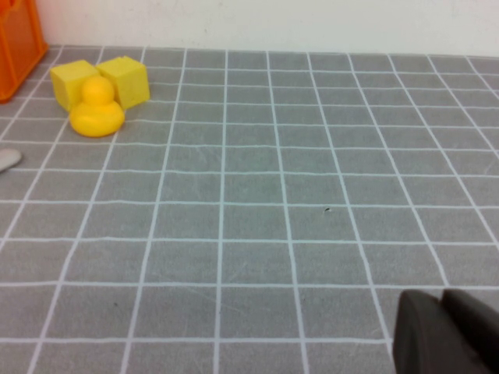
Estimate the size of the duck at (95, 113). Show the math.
True span ~ 4.9 cm
Edge pixels: (83, 84), (104, 135)
Apparent span = sqrt((104 - 83)**2 + (135 - 84)**2) = 55 px
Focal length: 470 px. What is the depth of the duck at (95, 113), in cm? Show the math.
Depth = focal length * true span / apparent span = 470 * 4.9 / 55 = 41.9 cm
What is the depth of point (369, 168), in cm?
41.0
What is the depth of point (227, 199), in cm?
36.7
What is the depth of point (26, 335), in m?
0.271
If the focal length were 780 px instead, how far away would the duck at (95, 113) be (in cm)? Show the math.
Depth = focal length * true span / apparent span = 780 * 4.9 / 55 = 69.5 cm
